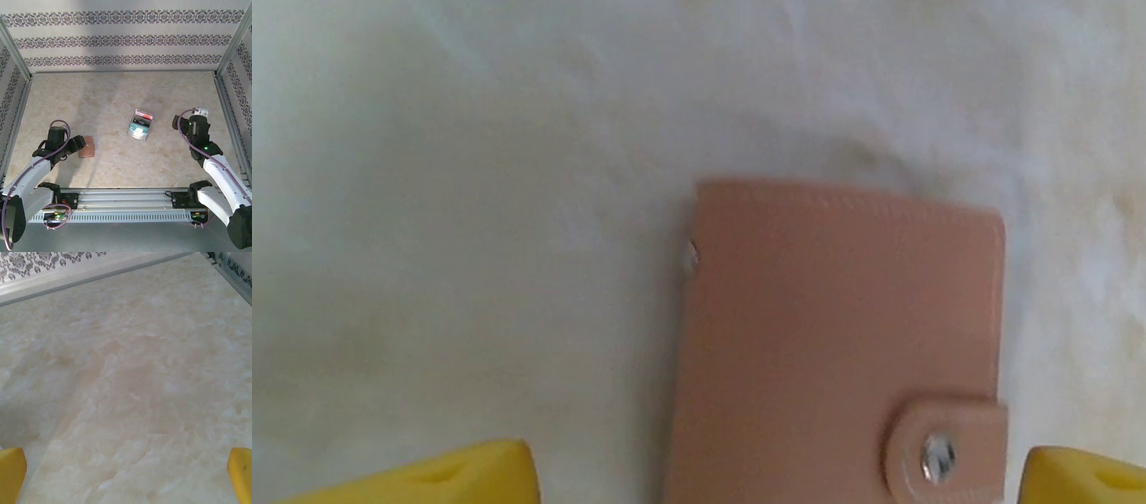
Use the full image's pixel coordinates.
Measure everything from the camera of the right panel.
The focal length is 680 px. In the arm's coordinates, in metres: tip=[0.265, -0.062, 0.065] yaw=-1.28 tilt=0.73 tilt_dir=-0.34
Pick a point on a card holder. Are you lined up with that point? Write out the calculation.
Card holder: pixel (828, 415)
Where the gripper would land if lowered vertically: (689, 435)
Offset right in the picture ≈ 0.024 m
Offset up in the picture ≈ 0.004 m
Picture right, in the arm's axes = (cos(yaw), sin(yaw)) = (cos(-1.28), sin(-1.28)) = (0.287, -0.958)
Picture up, in the arm's axes = (-sin(yaw), cos(yaw)) = (0.958, 0.287)
Move = offset right × picture right + offset up × picture up = 0.024 × (0.287, -0.958) + 0.004 × (0.958, 0.287) = (0.011, -0.022) m
Goal = tip + move = (0.265, -0.062) + (0.011, -0.022) = (0.276, -0.084) m
Length of the move = √(0.011² + (-0.022)²) = 0.025 m
Lined up (within 0.02 m)? 0.025 ≥ 0.02, so no
